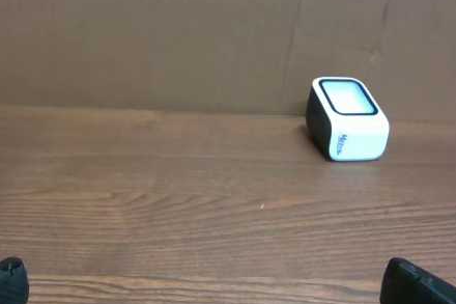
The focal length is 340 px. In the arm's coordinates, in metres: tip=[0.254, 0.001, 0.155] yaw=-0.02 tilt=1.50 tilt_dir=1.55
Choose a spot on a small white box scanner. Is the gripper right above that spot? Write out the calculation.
Small white box scanner: pixel (346, 119)
Going straight down, the gripper lands: below the image
Offset right in the image ≈ 0.214 m
Offset up in the image ≈ 0.370 m
Image right, in the arm's axes = (cos(yaw), sin(yaw)) = (cos(-0.02), sin(-0.02)) = (1.000, -0.020)
Image up, in the arm's axes = (-sin(yaw), cos(yaw)) = (0.020, 1.000)
Move = offset right × image right + offset up × image up = 0.214 × (1.000, -0.020) + 0.370 × (0.020, 1.000) = (0.221, 0.366) m
New position = tip + move = (0.254, 0.001) + (0.221, 0.366) = (0.475, 0.367) m
Length of the move = √(0.221² + 0.366²) = 0.428 m
Lined up (within 0.02 m)? 0.428 ≥ 0.02, so no
